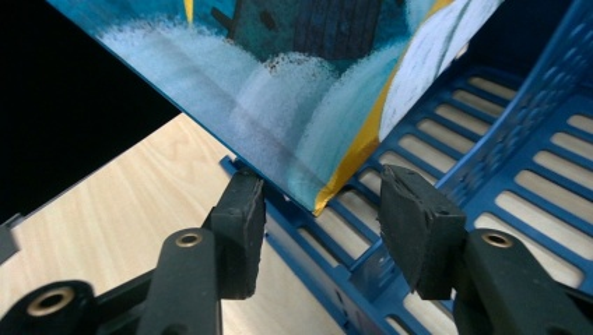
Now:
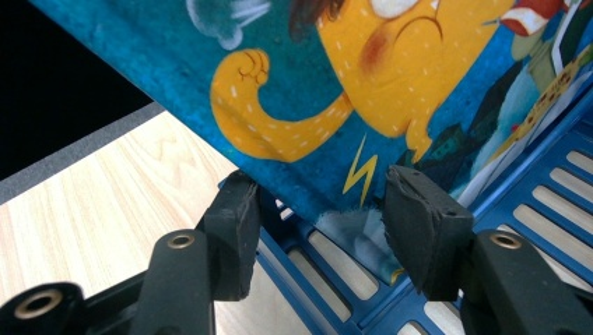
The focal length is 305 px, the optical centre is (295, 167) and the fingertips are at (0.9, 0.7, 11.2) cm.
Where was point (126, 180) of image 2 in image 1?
[145, 181]
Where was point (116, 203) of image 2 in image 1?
[137, 201]
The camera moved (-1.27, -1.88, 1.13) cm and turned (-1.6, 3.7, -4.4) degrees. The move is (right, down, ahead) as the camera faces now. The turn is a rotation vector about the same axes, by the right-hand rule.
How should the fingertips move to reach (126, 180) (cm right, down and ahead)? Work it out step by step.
Match in image 1: (145, 181)
Lens distortion: small
Corrected for the turn = (145, 181) rotated by (1.6, -3.7, 4.4) degrees = (119, 160)
Parallax in y = 160 - 180 = -20 px
Pixels from centre = 160 - 167 = -7 px
Depth = (focal length × move down - pixels from centre × move ahead) / parallax = (305 × (-1.88) - (-7) × 1.13) / (-20) = (-573.4 - (-7.91)) / (-20) = -565.49 / (-20) = 28.3 cm
Right of the camera ≈ -15.9 cm
Down from the camera ≈ 1.3 cm
Offset = (right, down, depth) - fingertips = (-15.9, 1.3, 28.3) - (0.9, 0.7, 11.2) = (-16.8, 0.6, 17.1) cm
Between the fingers? no
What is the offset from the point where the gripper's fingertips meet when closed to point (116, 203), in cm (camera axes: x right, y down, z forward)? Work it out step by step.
Match in image 1: (137, 201)
Lens distortion: small
Corrected for the turn = (137, 201) rotated by (1.6, -3.7, 4.4) degrees = (110, 180)
Parallax in y = 180 - 203 = -23 px
Pixels from centre = 180 - 167 = 13 px
Depth = (focal length × move down - pixels from centre × move ahead) / parallax = (305 × (-1.88) - 13 × 1.13) / (-23) = (-573.4 - 14.69) / (-23) = -588.09 / (-23) = 25.6 cm
Right of the camera ≈ -15.2 cm
Down from the camera ≈ 3.0 cm
Offset = (right, down, depth) - fingertips = (-15.2, 3.0, 25.6) - (0.9, 0.7, 11.2) = (-16.1, 2.3, 14.4) cm
Between the fingers? no
